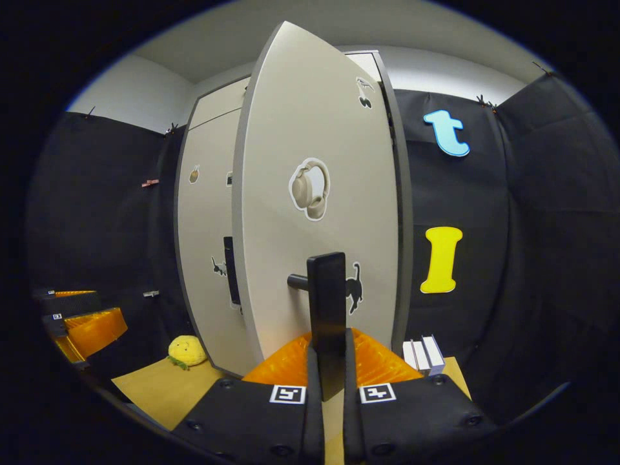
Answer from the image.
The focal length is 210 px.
**What's the length of the vector from the small yellow plush toy at 186,352 to point 447,361? Give it in cm.**
88.0 centimeters.

**Order point 181,354 and point 442,246 by distance to the camera: which is closest?**
Point 181,354.

**Could you estimate how far the small yellow plush toy at 186,352 is from the camera? Give it in cm.**
41.2 centimeters.

**What is the Euclidean distance between point 442,246 and point 402,243? Give it in cm.**
56.4 centimeters.

**Which one is more distant from the lens: point 402,243 or point 362,140?**
Point 402,243.

**Would you say point 447,361 is behind point 238,139, depth-wise, from the camera's view? (Y/N)**
Y.

**distance camera point 252,121
Give it in cm.**
11.7 centimeters.

**Tell me how far it is between point 362,140 and point 238,139. Give it in cm.**
14.7 centimeters.

